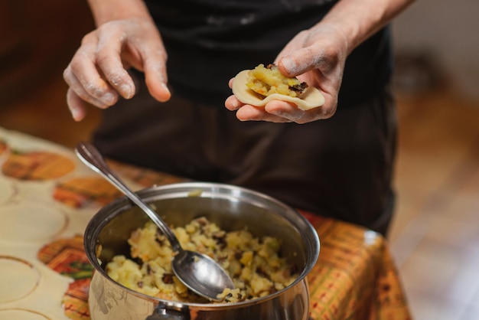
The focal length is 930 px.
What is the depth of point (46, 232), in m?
0.88
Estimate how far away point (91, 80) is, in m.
0.81
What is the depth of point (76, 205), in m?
0.93
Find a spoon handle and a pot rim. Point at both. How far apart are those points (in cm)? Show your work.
Spoon handle: at (117, 182), depth ~ 80.4 cm
Pot rim: at (187, 191), depth ~ 83.4 cm
Gap across the image ~ 5.9 cm
Depth gap = 83.4 - 80.4 = 3.0 cm
Total distance = sqrt(gap across the image**2 + depth gap**2) = sqrt(5.9**2 + 3.0**2) = 6.6 cm
